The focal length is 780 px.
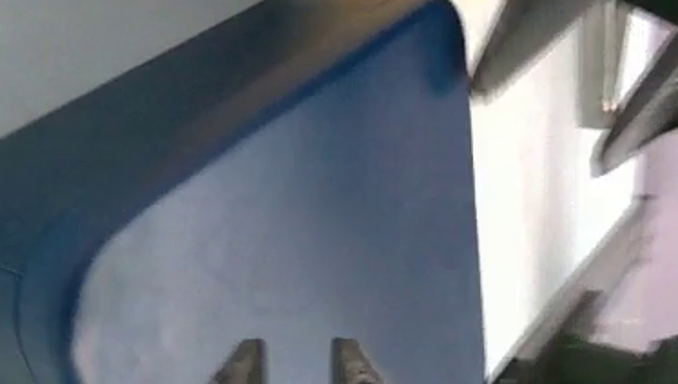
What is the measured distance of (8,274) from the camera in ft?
0.47

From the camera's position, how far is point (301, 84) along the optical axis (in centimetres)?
19.7

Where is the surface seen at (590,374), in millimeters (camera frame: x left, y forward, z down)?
(-199, 617, 145)

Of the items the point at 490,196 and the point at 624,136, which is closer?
the point at 624,136

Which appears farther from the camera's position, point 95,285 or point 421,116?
point 421,116

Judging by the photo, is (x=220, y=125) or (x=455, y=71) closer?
(x=220, y=125)

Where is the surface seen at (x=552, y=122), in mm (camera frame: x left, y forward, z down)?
(-152, 573, -49)

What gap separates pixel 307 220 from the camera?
20.3 centimetres

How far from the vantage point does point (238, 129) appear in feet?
0.59

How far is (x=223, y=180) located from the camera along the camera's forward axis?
0.17 metres

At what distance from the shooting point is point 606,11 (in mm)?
614

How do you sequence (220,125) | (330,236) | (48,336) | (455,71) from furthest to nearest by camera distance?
(455,71) > (330,236) > (220,125) > (48,336)

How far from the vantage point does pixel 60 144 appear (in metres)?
0.18

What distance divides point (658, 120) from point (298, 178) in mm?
118

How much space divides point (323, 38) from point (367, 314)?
8.3 centimetres

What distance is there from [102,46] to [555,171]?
1.466 ft

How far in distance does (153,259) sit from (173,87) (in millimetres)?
64

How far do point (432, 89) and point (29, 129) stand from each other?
0.12 metres

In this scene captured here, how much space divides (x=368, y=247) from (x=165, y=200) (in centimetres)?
8.7

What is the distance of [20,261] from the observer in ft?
0.47

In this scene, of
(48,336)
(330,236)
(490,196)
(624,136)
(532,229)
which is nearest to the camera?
(48,336)

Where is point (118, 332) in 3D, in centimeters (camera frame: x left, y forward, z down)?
(4.4, 15.1, 2.8)

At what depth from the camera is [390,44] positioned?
0.743 feet
